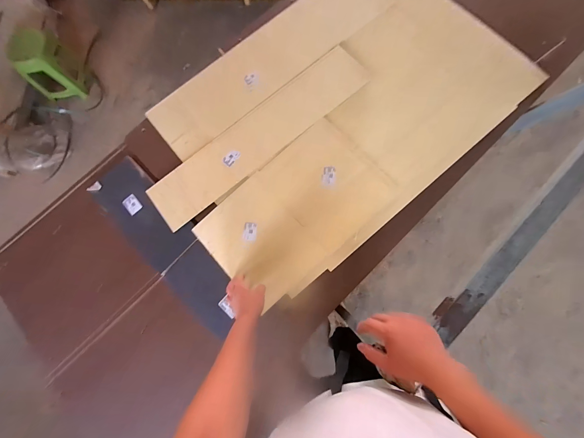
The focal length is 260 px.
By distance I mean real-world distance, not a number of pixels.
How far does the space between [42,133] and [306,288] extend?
2.347 meters

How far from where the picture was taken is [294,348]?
2.435ft

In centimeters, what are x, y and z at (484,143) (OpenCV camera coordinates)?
(59.9, -23.5, 81.0)

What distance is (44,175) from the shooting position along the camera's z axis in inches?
72.76

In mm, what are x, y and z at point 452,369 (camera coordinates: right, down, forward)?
(227, 212, 365)

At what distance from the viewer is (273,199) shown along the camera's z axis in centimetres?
80.0

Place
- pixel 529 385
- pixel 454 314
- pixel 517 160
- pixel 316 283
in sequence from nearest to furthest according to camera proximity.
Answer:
1. pixel 454 314
2. pixel 316 283
3. pixel 529 385
4. pixel 517 160

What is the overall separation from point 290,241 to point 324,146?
32.0 cm

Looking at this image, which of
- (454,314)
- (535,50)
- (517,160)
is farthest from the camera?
(517,160)

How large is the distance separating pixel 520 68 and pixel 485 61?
0.338 ft

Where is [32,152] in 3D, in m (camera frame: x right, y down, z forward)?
(-1.900, -0.489, 1.900)

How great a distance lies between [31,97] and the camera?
1.796 metres

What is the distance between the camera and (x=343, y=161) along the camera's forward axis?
80.3 cm

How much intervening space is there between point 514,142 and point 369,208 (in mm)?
1449

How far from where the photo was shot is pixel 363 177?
31.04 inches

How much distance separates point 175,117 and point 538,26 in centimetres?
132.7

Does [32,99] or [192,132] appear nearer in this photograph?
[192,132]

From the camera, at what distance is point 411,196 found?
0.775 meters

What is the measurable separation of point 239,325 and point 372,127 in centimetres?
70.6

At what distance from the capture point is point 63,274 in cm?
83.8

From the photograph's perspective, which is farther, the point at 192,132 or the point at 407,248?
the point at 407,248

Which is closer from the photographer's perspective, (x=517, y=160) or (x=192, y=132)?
(x=192, y=132)

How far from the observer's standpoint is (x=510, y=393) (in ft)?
3.883
